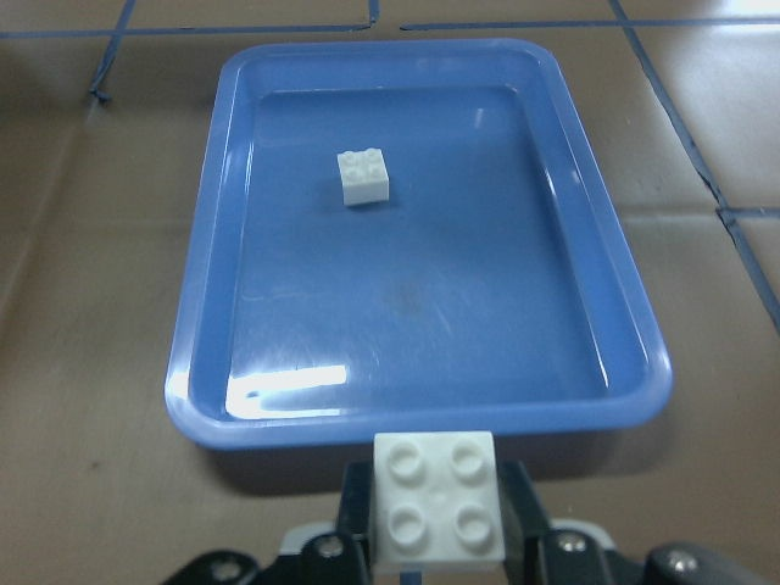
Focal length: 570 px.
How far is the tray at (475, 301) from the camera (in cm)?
34.5
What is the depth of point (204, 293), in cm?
32.5
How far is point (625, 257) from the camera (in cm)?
33.5
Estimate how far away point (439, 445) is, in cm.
15.0
